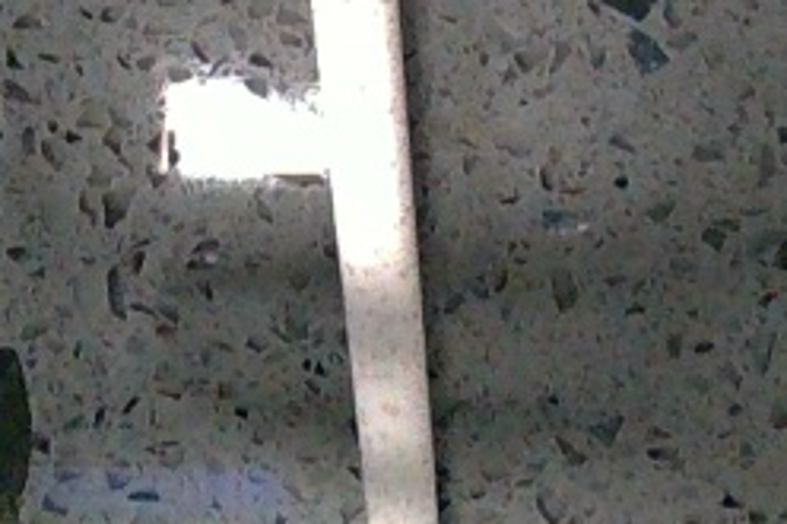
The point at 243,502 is 0.0 centimetres above the floor.
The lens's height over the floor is 10.1 centimetres.
